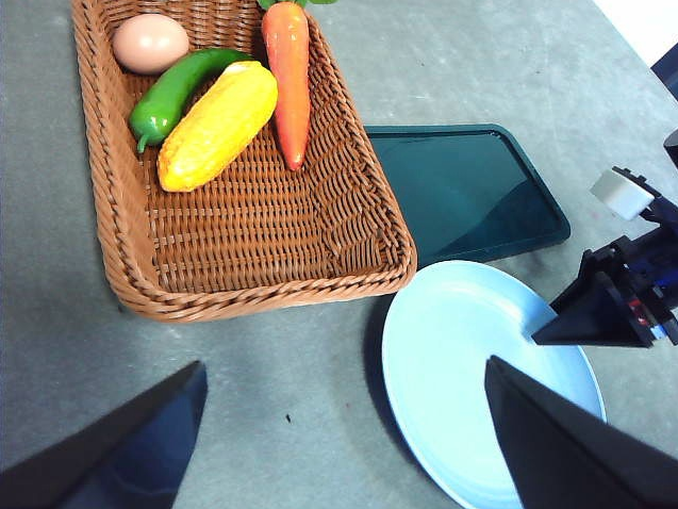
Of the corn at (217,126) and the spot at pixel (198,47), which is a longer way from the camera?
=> spot at pixel (198,47)
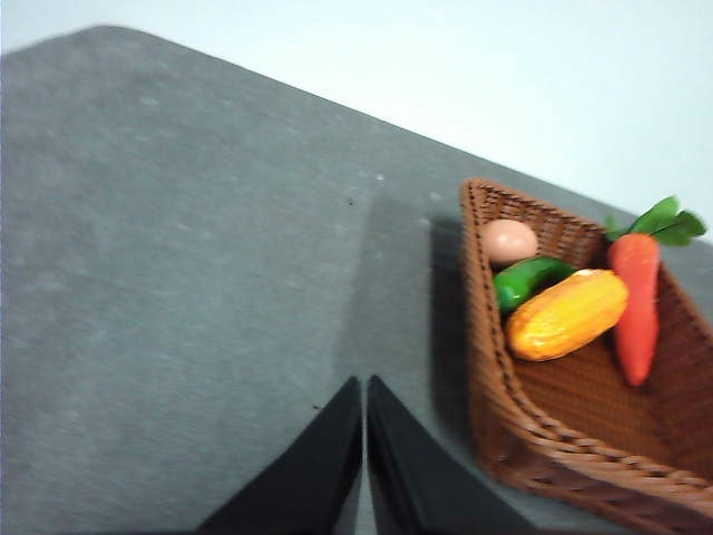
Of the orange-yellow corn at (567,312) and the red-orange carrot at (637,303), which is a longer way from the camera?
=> red-orange carrot
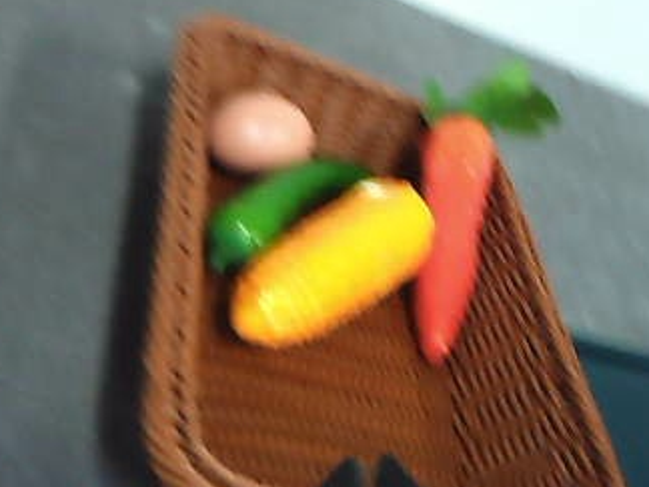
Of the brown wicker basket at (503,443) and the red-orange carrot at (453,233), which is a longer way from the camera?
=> red-orange carrot
